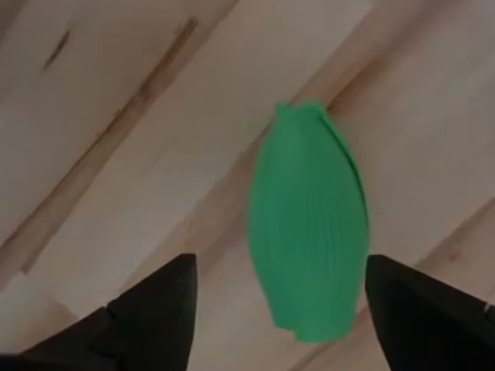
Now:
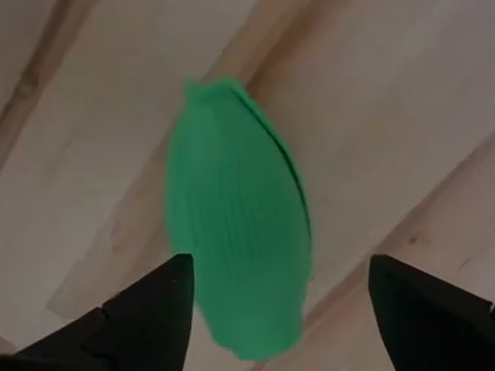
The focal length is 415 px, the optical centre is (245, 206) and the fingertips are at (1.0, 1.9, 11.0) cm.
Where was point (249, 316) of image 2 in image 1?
[311, 303]
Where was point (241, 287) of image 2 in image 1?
[308, 276]
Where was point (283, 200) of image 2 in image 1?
[351, 207]
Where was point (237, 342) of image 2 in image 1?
[297, 325]
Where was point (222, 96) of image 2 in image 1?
[307, 116]
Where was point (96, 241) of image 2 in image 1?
[174, 232]
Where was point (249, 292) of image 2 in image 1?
[314, 282]
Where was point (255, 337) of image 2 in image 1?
[313, 322]
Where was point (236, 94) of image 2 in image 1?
[319, 116]
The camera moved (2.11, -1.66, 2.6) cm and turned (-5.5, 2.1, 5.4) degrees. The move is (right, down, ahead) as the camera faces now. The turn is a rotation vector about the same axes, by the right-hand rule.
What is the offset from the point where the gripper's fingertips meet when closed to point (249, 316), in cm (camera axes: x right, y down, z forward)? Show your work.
Match in image 1: (311, 303)
Lens distortion: small
Without the rotation = (311, 303) rotated by (5.5, -2.1, -5.4) degrees = (301, 256)
Shift in y = 256 - 316 = -60 px
Pixels from centre = 256 - 206 = 50 px
Depth = (focal length * move down - pixels from centre * move ahead) / shift = (415 * (-1.66) - 50 * 2.6) / (-60) = (-688.9 - 130) / (-60) = -818.9 / (-60) = 13.6 cm
Right of the camera = (x - centre x) * depth / focal length = (249 - 245) * 13.6 / 415 = 0.1 cm
Down from the camera = (y - centre y) * depth / focal length = (316 - 206) * 13.6 / 415 = 3.6 cm
Offset = (right, down, depth) - fingertips = (0.1, 3.6, 13.6) - (1.0, 1.9, 11.0) = (-0.9, 1.7, 2.6) cm
Between the fingers? no
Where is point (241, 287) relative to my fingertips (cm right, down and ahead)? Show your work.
Match in image 1: (308, 276)
Lens distortion: small
Without the rotation = (308, 276) rotated by (5.5, -2.1, -5.4) degrees = (296, 230)
Shift in y = 230 - 287 = -57 px
Pixels from centre = 230 - 206 = 24 px
Depth = (focal length * move down - pixels from centre * move ahead) / shift = (415 * (-1.66) - 24 * 2.6) / (-57) = (-688.9 - 62.4) / (-57) = -751.3 / (-57) = 13.2 cm
Right of the camera = (x - centre x) * depth / focal length = (241 - 245) * 13.2 / 415 = -0.1 cm
Down from the camera = (y - centre y) * depth / focal length = (287 - 206) * 13.2 / 415 = 2.6 cm
Offset = (right, down, depth) - fingertips = (-0.1, 2.6, 13.2) - (1.0, 1.9, 11.0) = (-1.1, 0.7, 2.2) cm
Between the fingers? no
